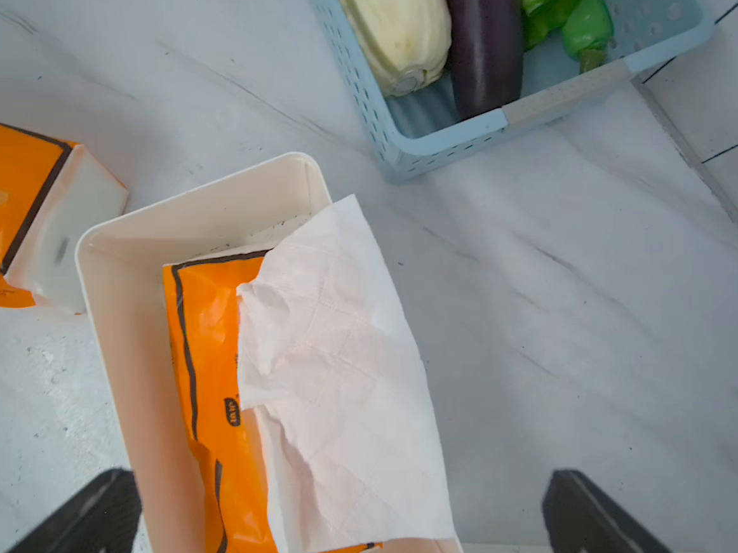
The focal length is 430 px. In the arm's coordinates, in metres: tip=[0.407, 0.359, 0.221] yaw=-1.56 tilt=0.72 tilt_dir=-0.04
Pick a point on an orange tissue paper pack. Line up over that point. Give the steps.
Orange tissue paper pack: pixel (211, 384)
Going straight down, the gripper lands at: (333, 429)
Gap right in the image ≈ -0.061 m
Gap up in the image ≈ 0.018 m
Image right, in the arm's axes = (cos(yaw), sin(yaw)) = (cos(-1.56), sin(-1.56)) = (0.011, -1.000)
Image up, in the arm's axes = (-sin(yaw), cos(yaw)) = (1.000, 0.011)
Move = gap right · image right + gap up · image up = -0.061 · (0.011, -1.000) + 0.018 · (1.000, 0.011) = (0.017, 0.061) m
New position = tip + move = (0.407, 0.359) + (0.017, 0.061) = (0.424, 0.420) m
Length of the move = √(0.017² + 0.061²) = 0.063 m
Lined up before the move (within 0.02 m)? 0.063 ≥ 0.02, so no
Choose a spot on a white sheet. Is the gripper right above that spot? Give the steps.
White sheet: pixel (335, 371)
Going straight down, the gripper lands at: (333, 429)
Gap right in the image ≈ 0.000 m
Gap up in the image ≈ 0.024 m
Image right, in the arm's axes = (cos(yaw), sin(yaw)) = (cos(-1.56), sin(-1.56)) = (0.011, -1.000)
Image up, in the arm's axes = (-sin(yaw), cos(yaw)) = (1.000, 0.011)
Move = gap right · image right + gap up · image up = 0.000 · (0.011, -1.000) + 0.024 · (1.000, 0.011) = (0.024, 0.000) m
New position = tip + move = (0.407, 0.359) + (0.024, 0.000) = (0.431, 0.359) m
Length of the move = √(0.024² + 0.000²) = 0.024 m
Lined up (within 0.02 m)? 0.024 ≥ 0.02, so no
